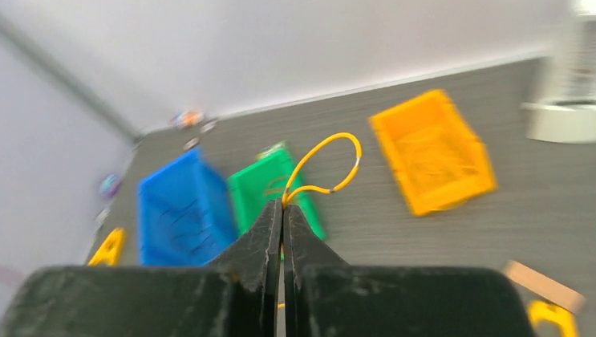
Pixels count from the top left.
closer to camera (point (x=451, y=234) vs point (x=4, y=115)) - Point (x=451, y=234).
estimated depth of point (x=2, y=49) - 76.9 cm.
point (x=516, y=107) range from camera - 59.6 cm.
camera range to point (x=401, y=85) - 72.8 cm.
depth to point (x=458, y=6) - 60.1 cm.
